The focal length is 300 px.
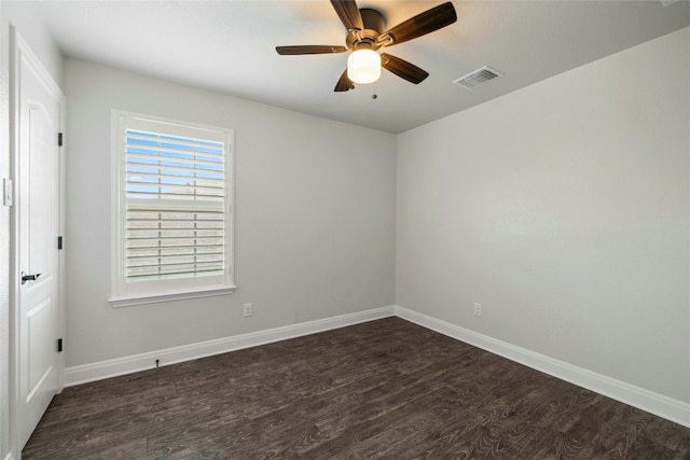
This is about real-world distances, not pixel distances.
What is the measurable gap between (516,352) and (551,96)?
242 cm

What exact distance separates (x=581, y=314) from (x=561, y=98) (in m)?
1.86

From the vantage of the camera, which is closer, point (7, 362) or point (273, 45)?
point (7, 362)

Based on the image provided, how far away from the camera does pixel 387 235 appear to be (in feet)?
14.2

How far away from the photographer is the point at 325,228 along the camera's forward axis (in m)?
3.76

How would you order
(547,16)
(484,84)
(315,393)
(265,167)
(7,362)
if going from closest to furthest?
(7,362) → (547,16) → (315,393) → (484,84) → (265,167)

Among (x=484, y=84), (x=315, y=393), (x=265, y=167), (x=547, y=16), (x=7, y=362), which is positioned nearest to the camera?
(x=7, y=362)

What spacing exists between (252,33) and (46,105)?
1473 millimetres

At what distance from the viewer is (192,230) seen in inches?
114

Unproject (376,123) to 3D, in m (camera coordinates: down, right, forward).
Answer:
(-1.37, 0.41, 3.88)

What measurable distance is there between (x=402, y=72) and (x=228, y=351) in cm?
300

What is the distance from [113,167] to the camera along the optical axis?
8.42 ft

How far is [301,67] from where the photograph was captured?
8.21 ft

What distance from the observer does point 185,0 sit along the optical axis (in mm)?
1789

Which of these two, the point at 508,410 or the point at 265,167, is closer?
the point at 508,410

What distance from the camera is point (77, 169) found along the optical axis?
245cm

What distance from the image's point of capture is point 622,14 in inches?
74.5

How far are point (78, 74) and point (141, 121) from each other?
52cm

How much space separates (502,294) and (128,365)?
3.58 meters

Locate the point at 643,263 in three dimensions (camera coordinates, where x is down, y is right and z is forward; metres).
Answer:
(0.25, 2.21, 2.24)

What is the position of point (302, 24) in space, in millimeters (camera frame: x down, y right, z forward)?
(-1354, -280, 1987)

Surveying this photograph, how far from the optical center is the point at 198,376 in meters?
2.62

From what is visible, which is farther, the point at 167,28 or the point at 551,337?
the point at 551,337
